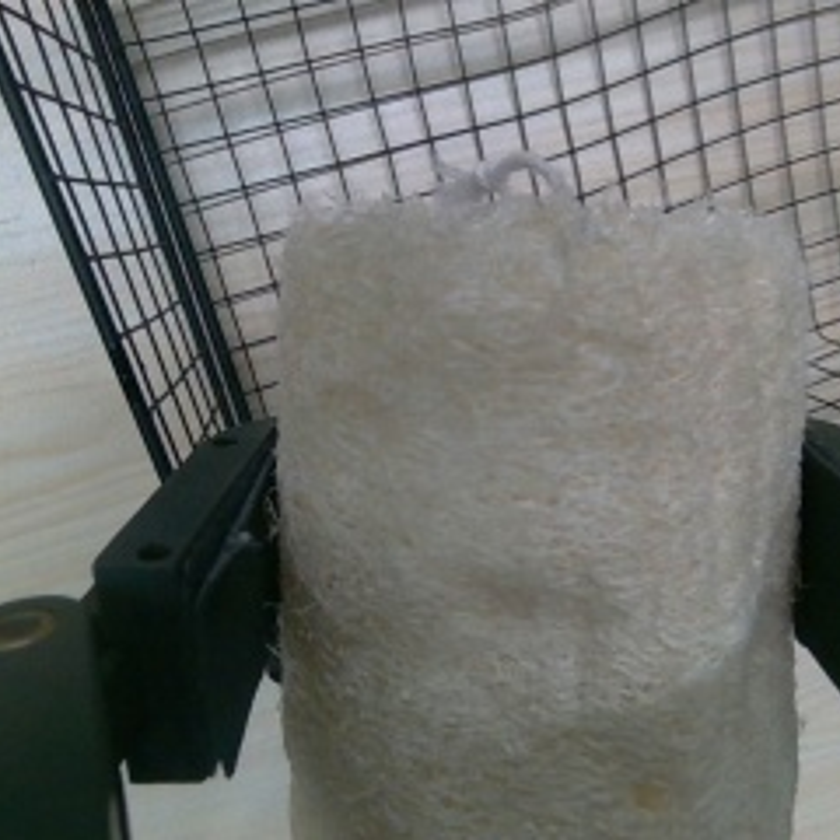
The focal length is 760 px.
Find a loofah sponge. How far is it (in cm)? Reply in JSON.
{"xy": [544, 414], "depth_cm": 7.2}
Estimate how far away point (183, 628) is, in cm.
6.6
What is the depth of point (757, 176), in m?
0.227
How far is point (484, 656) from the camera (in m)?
0.074
